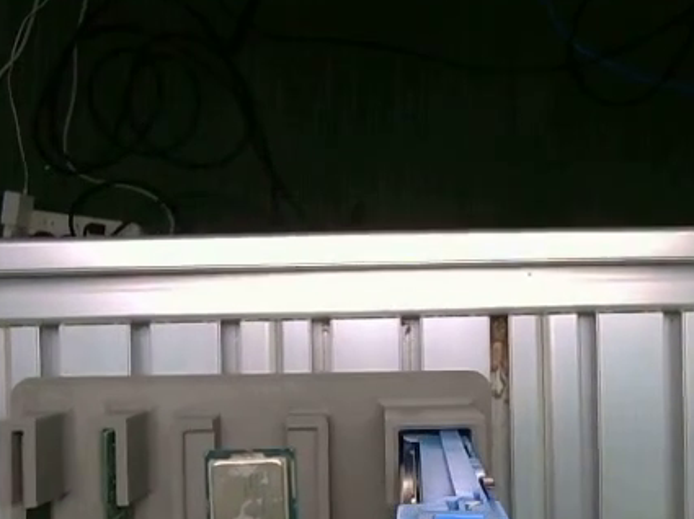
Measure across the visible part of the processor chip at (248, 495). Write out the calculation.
Actual size: about 3.5 cm
Opposite edges: (208, 496), (292, 494)
Size in pixels = sqrt((292 - 208)^2 + (496 - 494)^2) = 84 px
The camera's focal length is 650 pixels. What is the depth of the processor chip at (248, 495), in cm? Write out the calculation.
Depth = focal length * actual size / size in pixels = 650 * 3.5 / 84 = 27.1 cm
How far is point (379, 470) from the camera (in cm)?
28.1
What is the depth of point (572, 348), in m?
0.294
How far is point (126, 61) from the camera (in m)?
1.110
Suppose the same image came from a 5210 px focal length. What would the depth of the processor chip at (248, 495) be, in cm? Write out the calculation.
Depth = focal length * actual size / size in pixels = 5210 * 3.5 / 84 = 217.1 cm
